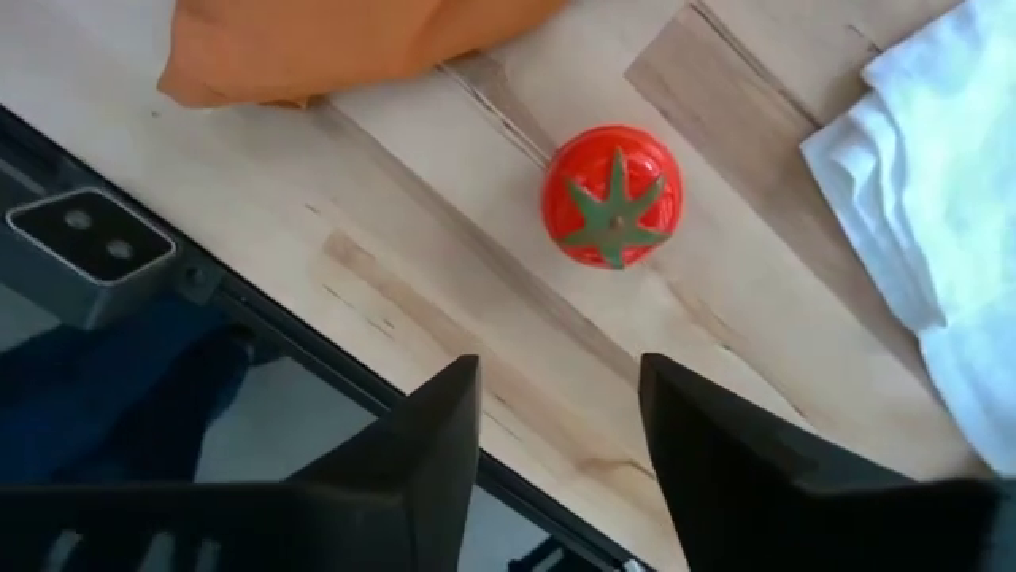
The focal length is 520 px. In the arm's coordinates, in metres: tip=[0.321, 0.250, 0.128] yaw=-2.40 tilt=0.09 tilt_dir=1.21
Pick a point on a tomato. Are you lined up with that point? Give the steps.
Tomato: at (611, 185)
Going straight down, the gripper lands at: (566, 243)
Error right in the picture ≈ 0.015 m
Error up in the picture ≈ 0.023 m
Picture right, in the arm's axes = (cos(yaw), sin(yaw)) = (cos(-2.40), sin(-2.40)) = (-0.737, -0.675)
Picture up, in the arm's axes = (-sin(yaw), cos(yaw)) = (0.675, -0.737)
Move = error right × picture right + error up × picture up = 0.015 × (-0.737, -0.675) + 0.023 × (0.675, -0.737) = (0.004, -0.027) m
New position = tip + move = (0.321, 0.250) + (0.004, -0.027) = (0.325, 0.223) m
Length of the move = √(0.004² + (-0.027)²) = 0.027 m
Lined up (within 0.02 m)? 0.027 ≥ 0.02, so no
